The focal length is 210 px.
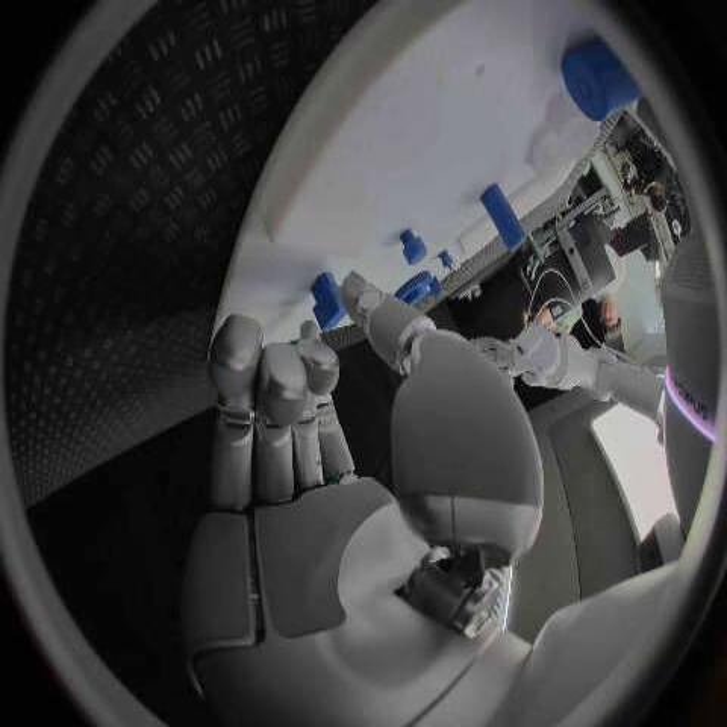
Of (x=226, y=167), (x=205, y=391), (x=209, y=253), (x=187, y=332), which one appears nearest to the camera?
(x=226, y=167)

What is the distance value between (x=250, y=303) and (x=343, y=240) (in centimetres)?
5.8

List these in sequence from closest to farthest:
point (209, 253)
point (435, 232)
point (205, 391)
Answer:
point (209, 253) → point (435, 232) → point (205, 391)

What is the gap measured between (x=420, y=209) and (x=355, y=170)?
5.3 centimetres

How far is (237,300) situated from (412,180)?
91 millimetres

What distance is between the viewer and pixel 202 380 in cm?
14.6

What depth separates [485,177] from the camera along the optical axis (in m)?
0.09

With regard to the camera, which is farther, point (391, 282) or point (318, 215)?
point (391, 282)

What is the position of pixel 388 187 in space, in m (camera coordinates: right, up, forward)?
(0.011, 0.052, 0.064)

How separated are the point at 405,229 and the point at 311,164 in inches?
2.84

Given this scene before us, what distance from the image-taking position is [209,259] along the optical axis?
0.218 feet

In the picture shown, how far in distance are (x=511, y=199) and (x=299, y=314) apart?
0.795ft

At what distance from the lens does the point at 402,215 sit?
0.286 feet

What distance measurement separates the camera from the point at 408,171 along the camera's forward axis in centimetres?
6.0

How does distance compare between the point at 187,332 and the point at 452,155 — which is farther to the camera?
the point at 187,332

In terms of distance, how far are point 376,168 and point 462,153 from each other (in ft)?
0.14

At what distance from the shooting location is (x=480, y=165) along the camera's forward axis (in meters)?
0.07

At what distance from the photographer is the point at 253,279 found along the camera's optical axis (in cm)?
8.5

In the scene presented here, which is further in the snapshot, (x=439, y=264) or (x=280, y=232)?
(x=439, y=264)

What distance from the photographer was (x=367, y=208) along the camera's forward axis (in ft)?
0.23

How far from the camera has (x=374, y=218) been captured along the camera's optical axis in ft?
0.26

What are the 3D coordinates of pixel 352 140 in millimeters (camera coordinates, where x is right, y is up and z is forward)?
(-1, 46, 40)

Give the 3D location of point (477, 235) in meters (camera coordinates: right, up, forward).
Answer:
(0.147, 0.125, 0.206)
